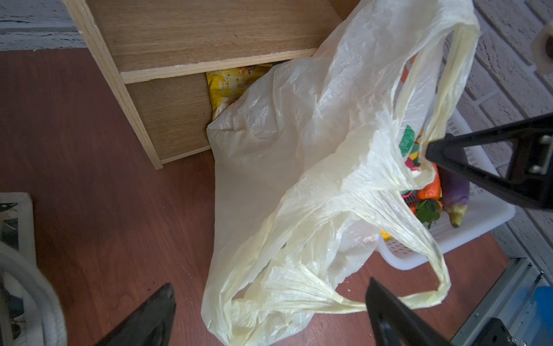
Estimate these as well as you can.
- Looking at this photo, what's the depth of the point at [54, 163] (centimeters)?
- I'd estimate 27.6cm.
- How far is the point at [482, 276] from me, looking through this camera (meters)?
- Roughly 0.431m.
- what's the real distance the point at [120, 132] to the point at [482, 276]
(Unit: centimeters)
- roughly 77.4cm
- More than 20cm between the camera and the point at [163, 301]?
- no
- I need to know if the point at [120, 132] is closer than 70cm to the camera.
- yes
